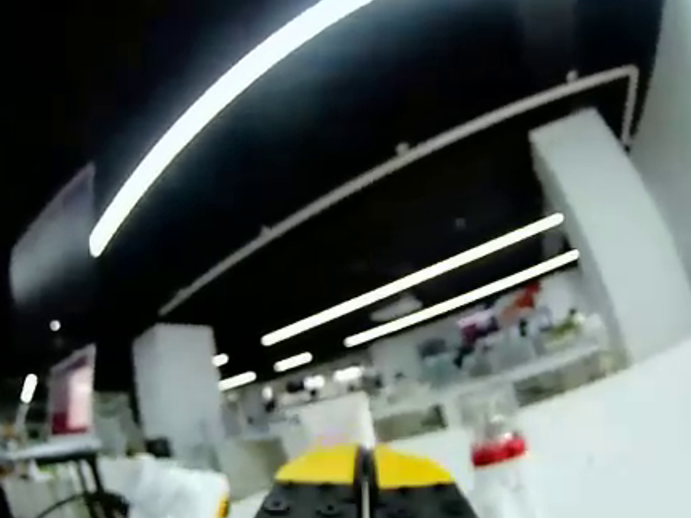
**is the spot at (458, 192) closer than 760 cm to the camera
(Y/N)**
Y

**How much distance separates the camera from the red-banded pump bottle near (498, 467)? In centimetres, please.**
15.7 cm, roughly.

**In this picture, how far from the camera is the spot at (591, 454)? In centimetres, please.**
Approximately 31.8 cm.

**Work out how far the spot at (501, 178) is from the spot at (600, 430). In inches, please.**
My estimate is 133.9 in.

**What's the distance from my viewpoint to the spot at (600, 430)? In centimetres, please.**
I'd say 38.4 cm.

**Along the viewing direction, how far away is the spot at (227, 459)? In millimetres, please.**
Roughly 2956 mm.

